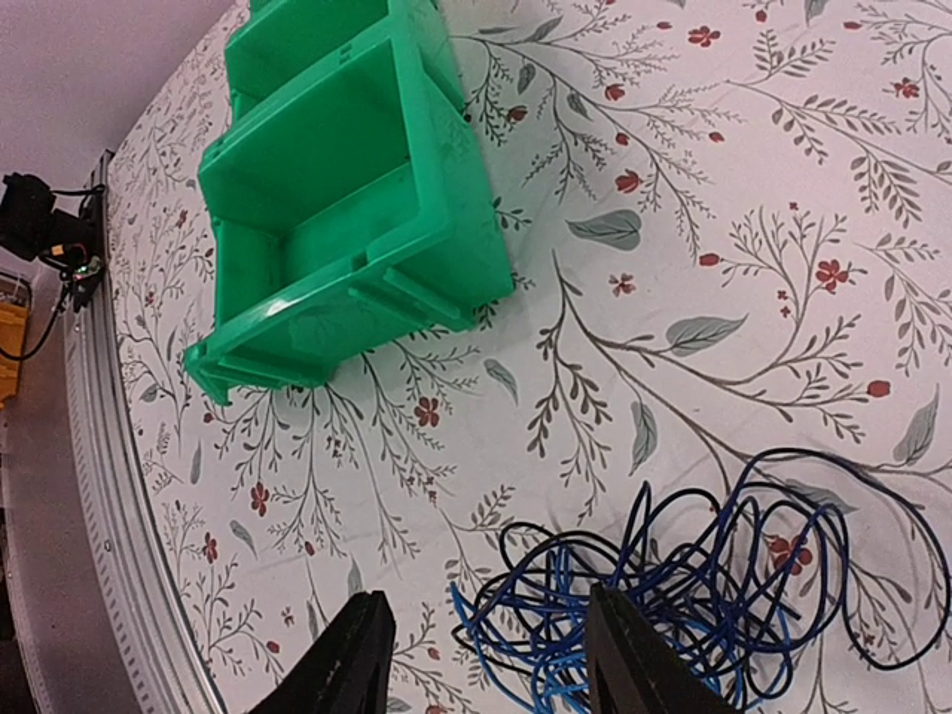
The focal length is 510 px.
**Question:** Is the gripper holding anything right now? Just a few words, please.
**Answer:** Nothing visible between its open fingers

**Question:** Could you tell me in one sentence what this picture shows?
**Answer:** A black gripper reaches over a table with a leafy, floral-patterned covering, where a tangle of dark blue strands lies near green plastic bins.

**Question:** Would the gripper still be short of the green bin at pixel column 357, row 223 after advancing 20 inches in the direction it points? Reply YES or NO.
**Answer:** NO

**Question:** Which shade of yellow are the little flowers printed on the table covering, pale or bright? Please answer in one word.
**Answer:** Red

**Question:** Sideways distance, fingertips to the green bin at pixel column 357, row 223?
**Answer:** 2.7 inches to the left

